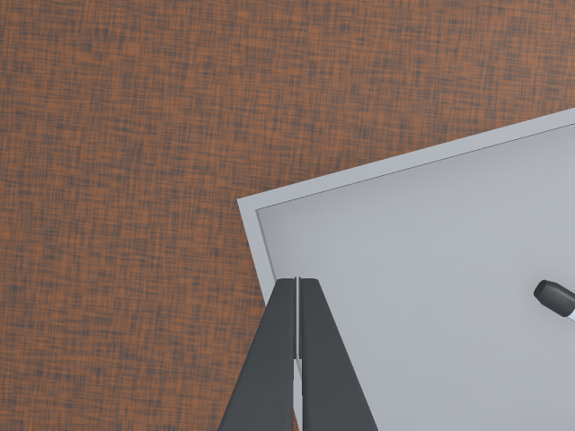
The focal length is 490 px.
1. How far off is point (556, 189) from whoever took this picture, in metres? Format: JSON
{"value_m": 0.274}
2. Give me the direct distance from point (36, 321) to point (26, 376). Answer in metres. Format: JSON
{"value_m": 0.033}
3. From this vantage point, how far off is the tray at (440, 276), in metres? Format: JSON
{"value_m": 0.275}
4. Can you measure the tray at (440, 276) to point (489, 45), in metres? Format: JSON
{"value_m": 0.134}
